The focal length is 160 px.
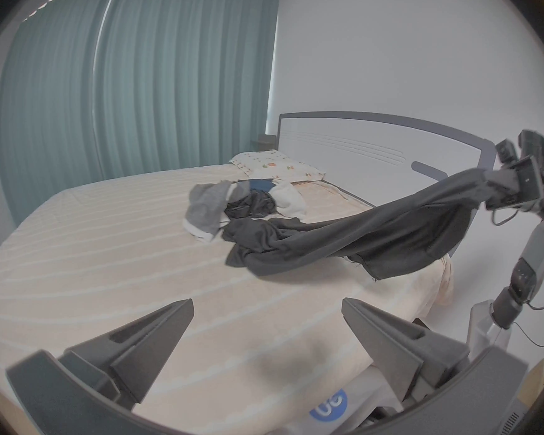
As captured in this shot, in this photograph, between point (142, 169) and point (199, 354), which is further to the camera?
point (142, 169)

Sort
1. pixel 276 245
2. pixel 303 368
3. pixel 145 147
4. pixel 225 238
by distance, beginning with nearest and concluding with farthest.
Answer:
pixel 303 368 → pixel 276 245 → pixel 225 238 → pixel 145 147

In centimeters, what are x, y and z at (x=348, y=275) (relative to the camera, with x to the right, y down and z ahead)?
(18.9, 14.2, 36.4)

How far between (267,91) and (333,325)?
1943 mm

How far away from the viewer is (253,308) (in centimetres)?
27.7

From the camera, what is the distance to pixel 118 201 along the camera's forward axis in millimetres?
591

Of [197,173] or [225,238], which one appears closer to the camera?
[225,238]

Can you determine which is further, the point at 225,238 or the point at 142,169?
the point at 142,169

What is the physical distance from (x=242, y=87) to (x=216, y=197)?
1.512m

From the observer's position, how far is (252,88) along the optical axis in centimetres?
138.5

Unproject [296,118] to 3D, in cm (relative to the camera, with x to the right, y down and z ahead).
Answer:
(19.6, -76.3, 113.2)

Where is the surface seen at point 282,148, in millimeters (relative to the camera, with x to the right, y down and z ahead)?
(96, -608, 1377)

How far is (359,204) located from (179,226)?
78.9 centimetres

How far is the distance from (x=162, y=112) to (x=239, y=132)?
30.98 inches

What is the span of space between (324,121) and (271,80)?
1022 mm

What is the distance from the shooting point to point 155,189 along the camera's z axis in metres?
0.744

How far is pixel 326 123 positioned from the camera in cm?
89.0

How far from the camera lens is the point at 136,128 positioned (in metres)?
1.070

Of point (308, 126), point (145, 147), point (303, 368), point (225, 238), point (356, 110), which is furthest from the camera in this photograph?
point (145, 147)

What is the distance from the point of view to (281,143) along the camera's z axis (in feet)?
4.541

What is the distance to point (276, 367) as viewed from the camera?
0.186 meters

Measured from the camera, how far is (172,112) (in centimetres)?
116.5

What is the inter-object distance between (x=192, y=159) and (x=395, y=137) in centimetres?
161.9
